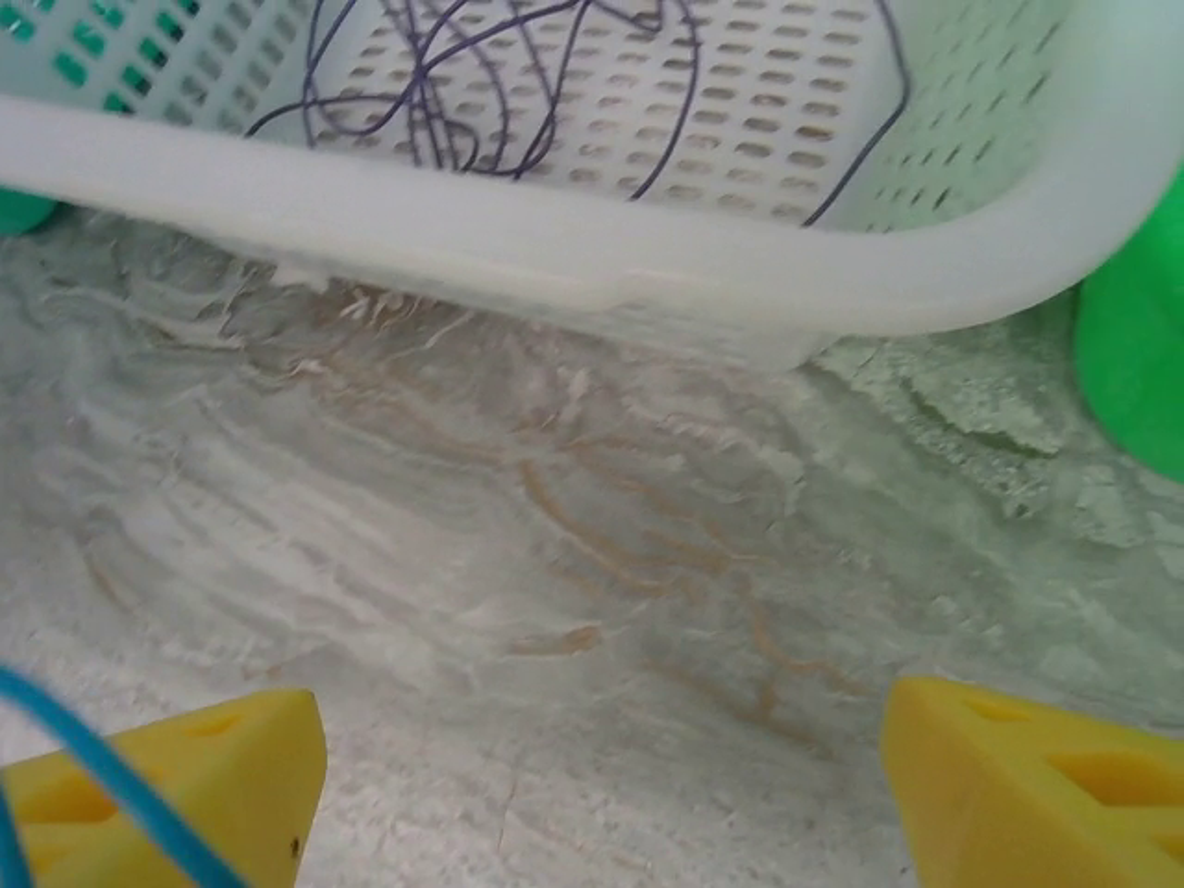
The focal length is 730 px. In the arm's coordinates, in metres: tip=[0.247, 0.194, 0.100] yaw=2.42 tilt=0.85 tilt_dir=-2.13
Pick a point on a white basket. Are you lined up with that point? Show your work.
White basket: at (1033, 147)
Spot straight below the gripper: (670, 728)
Offset right in the image ≈ 0.062 m
Offset up in the image ≈ 0.068 m
Image right, in the arm's axes = (cos(yaw), sin(yaw)) = (cos(2.42), sin(2.42)) = (-0.751, 0.661)
Image up, in the arm's axes = (-sin(yaw), cos(yaw)) = (-0.661, -0.751)
Move = offset right * image right + offset up * image up = 0.062 * (-0.751, 0.661) + 0.068 * (-0.661, -0.751) = (-0.092, -0.010) m
New position = tip + move = (0.247, 0.194) + (-0.092, -0.010) = (0.155, 0.184) m
Length of the move = sqrt((-0.092)^2 + (-0.010)^2) = 0.093 m
Lined up (within 0.02 m)? 0.093 >= 0.02, so no
